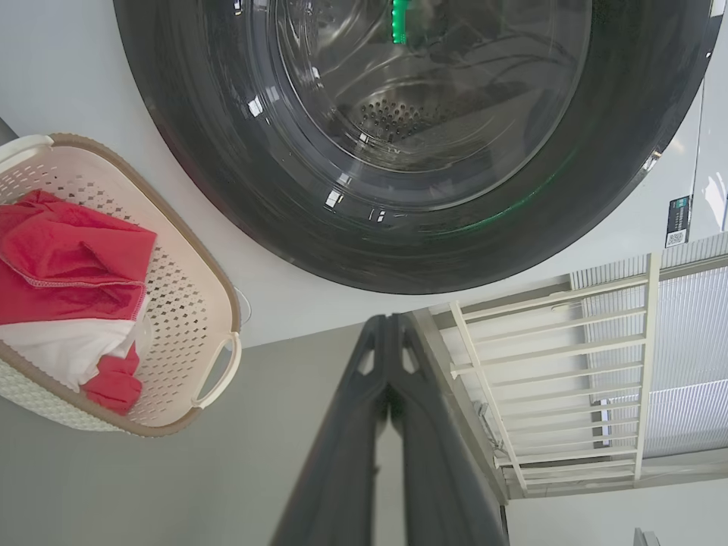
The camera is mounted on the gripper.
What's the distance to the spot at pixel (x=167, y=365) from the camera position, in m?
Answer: 0.512
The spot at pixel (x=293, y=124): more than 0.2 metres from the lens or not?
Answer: Yes.
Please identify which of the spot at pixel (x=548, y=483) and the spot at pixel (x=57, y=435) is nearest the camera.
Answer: spot at pixel (x=57, y=435)
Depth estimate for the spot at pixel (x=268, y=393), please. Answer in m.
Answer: 0.780
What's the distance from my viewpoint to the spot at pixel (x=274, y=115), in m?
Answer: 0.384
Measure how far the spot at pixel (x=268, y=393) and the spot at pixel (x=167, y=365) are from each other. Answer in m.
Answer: 0.305
